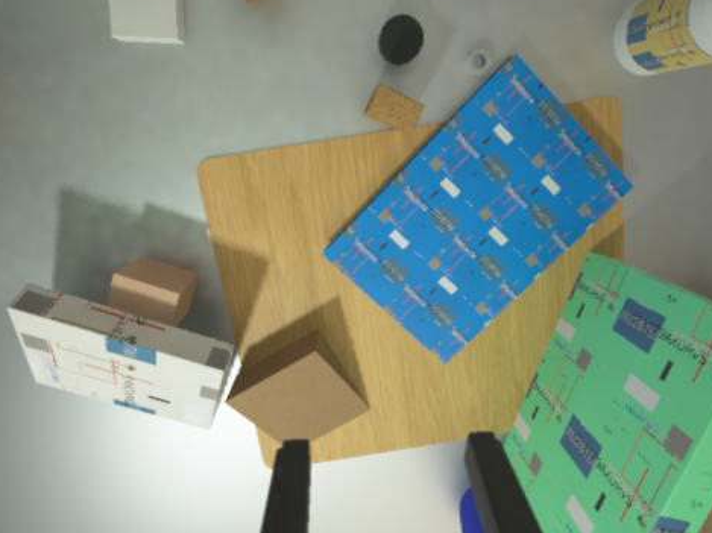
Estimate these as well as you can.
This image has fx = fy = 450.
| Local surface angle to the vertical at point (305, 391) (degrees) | 65 |
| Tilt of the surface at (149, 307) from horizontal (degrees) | 0 |
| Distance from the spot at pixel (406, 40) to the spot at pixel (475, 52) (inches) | 2.1 |
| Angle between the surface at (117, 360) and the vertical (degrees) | 58 |
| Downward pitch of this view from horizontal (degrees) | 74 |
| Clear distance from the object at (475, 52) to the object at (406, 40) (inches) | 1.4 |
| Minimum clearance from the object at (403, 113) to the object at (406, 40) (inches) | 0.9 |
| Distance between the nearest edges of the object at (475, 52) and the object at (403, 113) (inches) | 1.9 |
